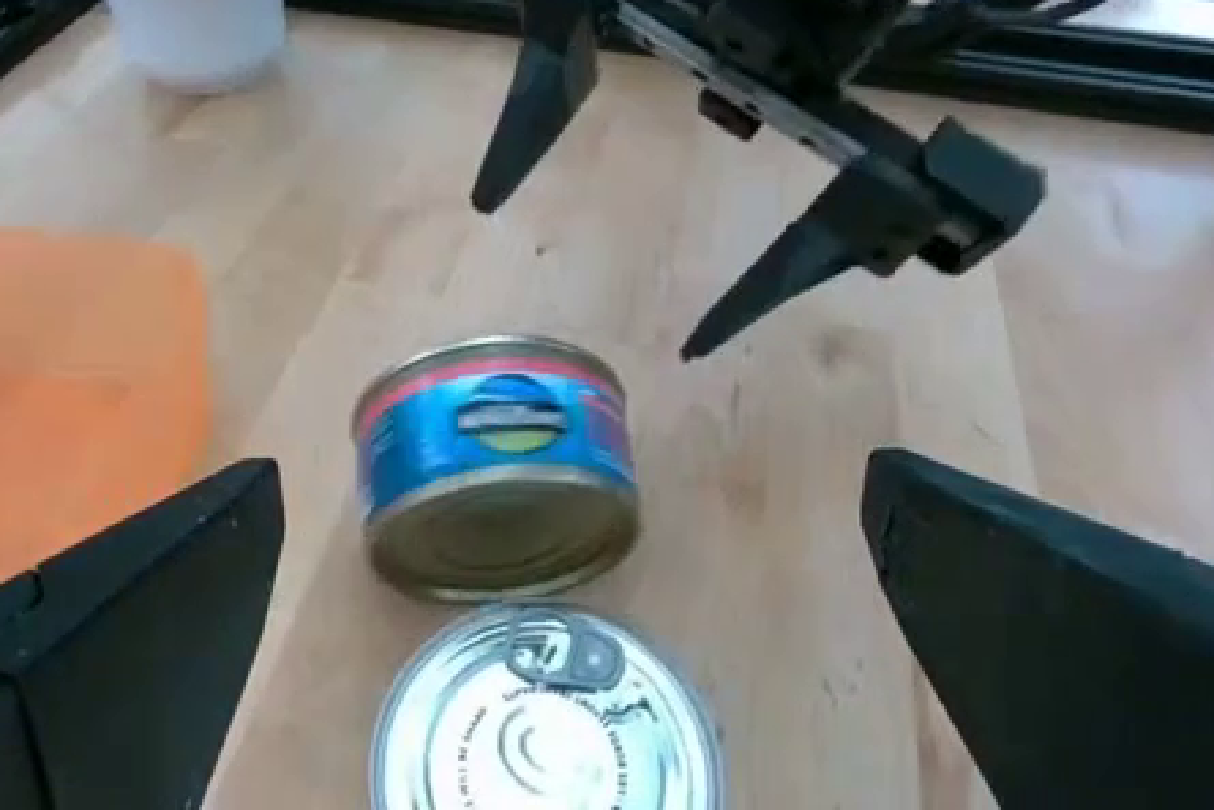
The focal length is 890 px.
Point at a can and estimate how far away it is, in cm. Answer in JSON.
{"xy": [544, 715], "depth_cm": 22.4}
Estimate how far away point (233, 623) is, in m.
0.091
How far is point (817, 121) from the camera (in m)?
0.262
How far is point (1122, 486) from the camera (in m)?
0.312
